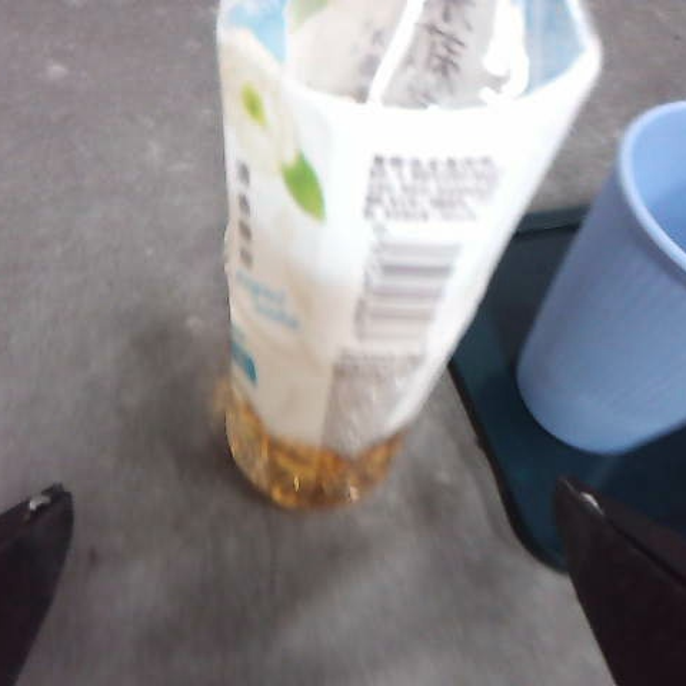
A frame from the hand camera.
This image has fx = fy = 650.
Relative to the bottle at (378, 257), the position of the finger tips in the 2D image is lower.
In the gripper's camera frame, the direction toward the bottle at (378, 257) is up.
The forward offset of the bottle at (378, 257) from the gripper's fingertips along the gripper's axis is 10mm.
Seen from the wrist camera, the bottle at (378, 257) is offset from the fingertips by 10mm right.
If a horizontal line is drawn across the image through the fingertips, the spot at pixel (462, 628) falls below it.
